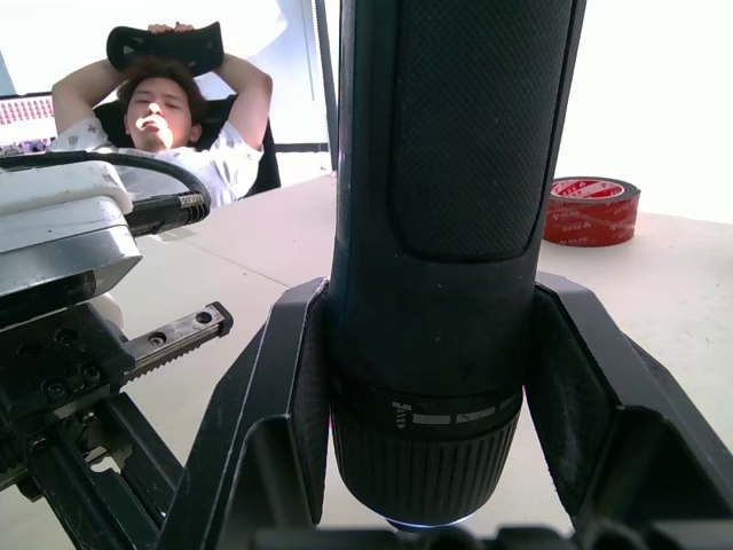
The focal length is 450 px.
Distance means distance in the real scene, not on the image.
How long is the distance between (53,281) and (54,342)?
54mm

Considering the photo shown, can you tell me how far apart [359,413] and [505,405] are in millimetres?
26

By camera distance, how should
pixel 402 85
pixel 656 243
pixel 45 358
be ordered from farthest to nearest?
pixel 656 243
pixel 45 358
pixel 402 85

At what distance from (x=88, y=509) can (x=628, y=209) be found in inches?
17.95

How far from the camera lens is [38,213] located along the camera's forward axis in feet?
0.309

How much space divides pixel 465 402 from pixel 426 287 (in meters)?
0.022

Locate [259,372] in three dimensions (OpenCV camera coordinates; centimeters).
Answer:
(-1.6, 1.5, 6.6)

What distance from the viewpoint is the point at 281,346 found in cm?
7.1

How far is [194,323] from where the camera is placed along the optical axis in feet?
0.529

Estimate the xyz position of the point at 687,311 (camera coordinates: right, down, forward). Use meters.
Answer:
(0.238, 0.029, 0.327)

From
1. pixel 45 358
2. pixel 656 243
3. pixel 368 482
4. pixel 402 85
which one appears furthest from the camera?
pixel 656 243

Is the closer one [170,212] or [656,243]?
[170,212]

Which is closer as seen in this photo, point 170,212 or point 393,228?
point 393,228

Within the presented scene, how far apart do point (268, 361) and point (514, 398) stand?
0.147 ft

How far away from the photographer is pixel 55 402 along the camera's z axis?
0.405 ft

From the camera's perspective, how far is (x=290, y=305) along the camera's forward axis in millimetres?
82

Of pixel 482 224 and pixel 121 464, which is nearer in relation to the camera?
pixel 482 224

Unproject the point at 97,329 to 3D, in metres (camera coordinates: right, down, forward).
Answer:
(-0.085, 0.018, 0.141)

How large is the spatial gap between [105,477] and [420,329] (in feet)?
0.352

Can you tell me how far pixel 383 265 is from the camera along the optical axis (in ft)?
0.228

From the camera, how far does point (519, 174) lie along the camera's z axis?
0.065 m

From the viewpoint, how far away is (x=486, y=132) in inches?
2.42

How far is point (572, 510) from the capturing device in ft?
0.220
